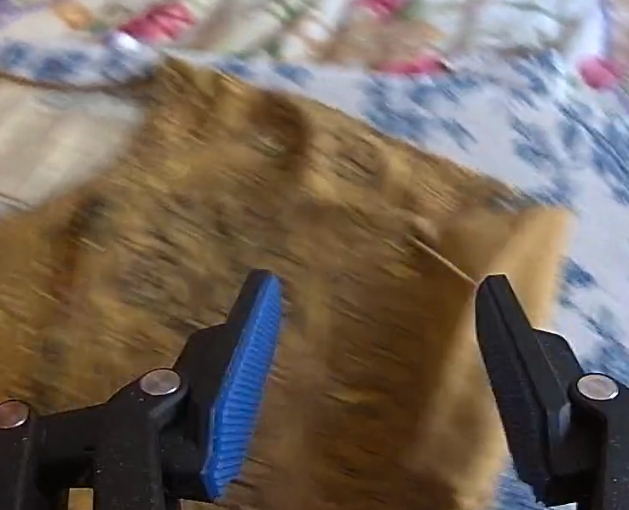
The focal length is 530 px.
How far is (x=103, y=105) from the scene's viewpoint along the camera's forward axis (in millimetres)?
240

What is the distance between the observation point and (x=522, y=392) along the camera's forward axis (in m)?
0.08

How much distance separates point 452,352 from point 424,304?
0.02 meters

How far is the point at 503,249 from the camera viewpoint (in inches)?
6.76

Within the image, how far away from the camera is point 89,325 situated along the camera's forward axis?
173mm

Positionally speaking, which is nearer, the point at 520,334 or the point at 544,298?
the point at 520,334

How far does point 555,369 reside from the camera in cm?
8.1

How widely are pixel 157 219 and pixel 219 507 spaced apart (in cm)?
10.8

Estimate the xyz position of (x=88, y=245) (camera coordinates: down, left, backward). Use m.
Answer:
(0.000, 0.087, -0.190)

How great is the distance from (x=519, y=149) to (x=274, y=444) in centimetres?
15.1

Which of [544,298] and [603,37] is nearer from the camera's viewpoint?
[544,298]

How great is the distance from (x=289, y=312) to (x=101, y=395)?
2.70 inches

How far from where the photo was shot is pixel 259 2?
2.404 ft

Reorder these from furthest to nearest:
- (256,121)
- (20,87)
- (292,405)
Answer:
(20,87) → (256,121) → (292,405)

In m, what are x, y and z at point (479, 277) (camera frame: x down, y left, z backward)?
(0.009, -0.053, -0.165)

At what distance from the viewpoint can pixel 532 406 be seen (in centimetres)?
7.5

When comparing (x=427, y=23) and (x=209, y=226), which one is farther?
(x=427, y=23)

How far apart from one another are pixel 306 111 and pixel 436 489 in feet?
0.51

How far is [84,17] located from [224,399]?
0.87 m

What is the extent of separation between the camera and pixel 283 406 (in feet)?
0.51

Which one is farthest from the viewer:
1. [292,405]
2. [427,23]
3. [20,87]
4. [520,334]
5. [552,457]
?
[427,23]

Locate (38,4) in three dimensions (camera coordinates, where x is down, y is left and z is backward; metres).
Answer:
(-0.388, 0.480, -0.724)

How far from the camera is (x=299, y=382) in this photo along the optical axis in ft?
0.52
